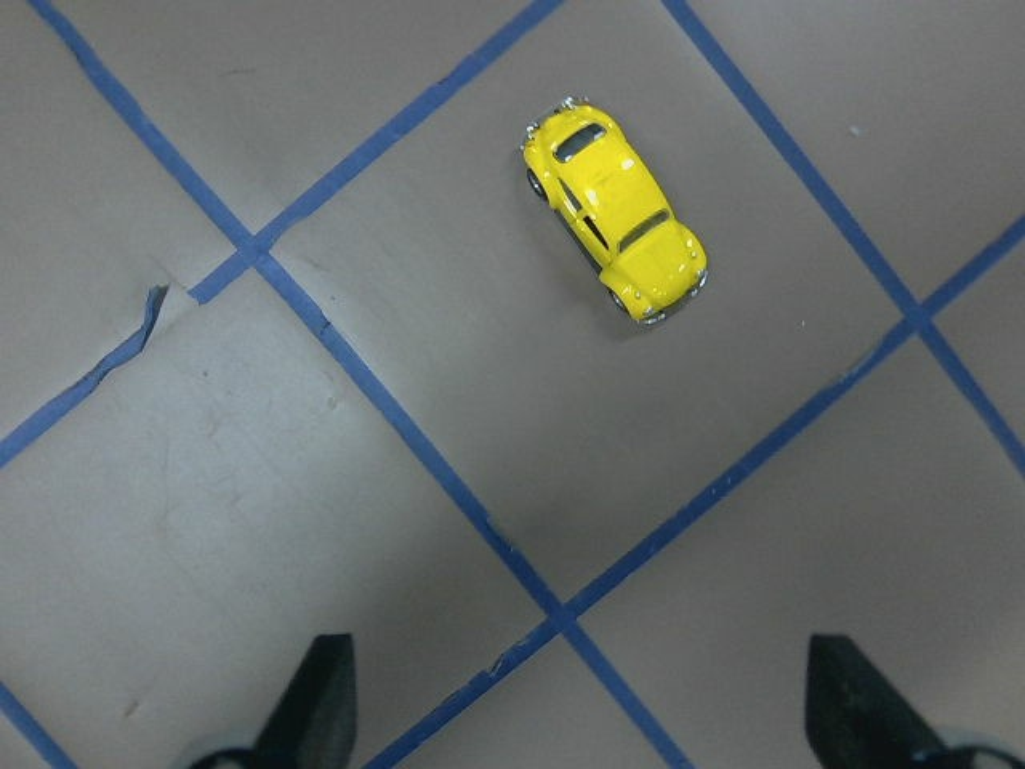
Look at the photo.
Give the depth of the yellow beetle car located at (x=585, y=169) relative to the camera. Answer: Depth: 34.4 cm.
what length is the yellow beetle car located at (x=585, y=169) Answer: Looks like 11.3 cm.
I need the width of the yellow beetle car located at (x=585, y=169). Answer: That'd be about 4.5 cm.
